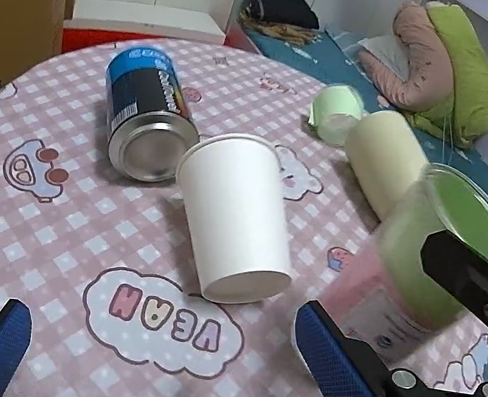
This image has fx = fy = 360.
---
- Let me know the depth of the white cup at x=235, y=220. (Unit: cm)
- The white cup at x=235, y=220 sits about 19.6 cm away.
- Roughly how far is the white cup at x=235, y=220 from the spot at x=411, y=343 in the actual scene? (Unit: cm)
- Around 11.5 cm.
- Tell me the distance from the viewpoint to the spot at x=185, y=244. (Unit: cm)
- It's about 23.9 cm away.
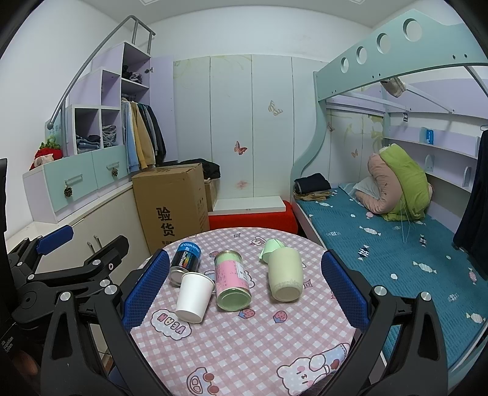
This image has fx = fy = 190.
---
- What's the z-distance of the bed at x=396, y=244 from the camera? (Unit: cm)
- Roughly 84.4 cm.
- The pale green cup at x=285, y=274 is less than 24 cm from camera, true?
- Nope.
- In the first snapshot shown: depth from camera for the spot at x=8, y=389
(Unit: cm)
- Maybe 13.1 cm.
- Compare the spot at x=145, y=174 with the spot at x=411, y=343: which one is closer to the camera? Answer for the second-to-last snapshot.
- It looks like the spot at x=411, y=343 is nearer.
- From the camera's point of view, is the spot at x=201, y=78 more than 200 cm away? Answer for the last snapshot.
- Nope.
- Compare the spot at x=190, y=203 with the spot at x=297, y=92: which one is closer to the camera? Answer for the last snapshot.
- the spot at x=190, y=203
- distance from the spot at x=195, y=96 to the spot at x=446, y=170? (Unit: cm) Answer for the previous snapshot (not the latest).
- Somewhere around 28.4 cm.
